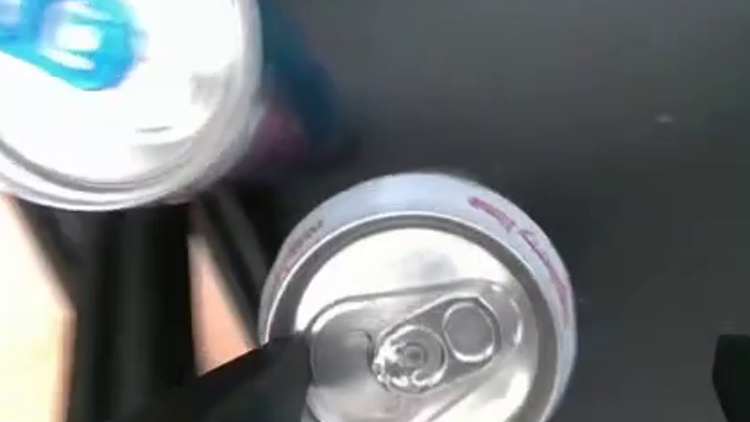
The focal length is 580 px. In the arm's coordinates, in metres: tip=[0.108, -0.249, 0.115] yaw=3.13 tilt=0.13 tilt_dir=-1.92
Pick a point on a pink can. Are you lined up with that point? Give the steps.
Pink can: pixel (412, 358)
Spot straight below the gripper: (507, 362)
Gap right in the image ~ -0.017 m
Gap up in the image ~ 0.003 m
Image right, in the arm's axes = (cos(yaw), sin(yaw)) = (cos(3.13), sin(3.13)) = (-1.000, 0.012)
Image up, in the arm's axes = (-sin(yaw), cos(yaw)) = (-0.012, -1.000)
Move = gap right * image right + gap up * image up = -0.017 * (-1.000, 0.012) + 0.003 * (-0.012, -1.000) = (0.017, -0.003) m
New position = tip + move = (0.108, -0.249) + (0.017, -0.003) = (0.125, -0.252) m
Length of the move = sqrt(0.017**2 + (-0.003)**2) = 0.017 m
Lined up (within 0.02 m)? 0.017 < 0.02, so yes
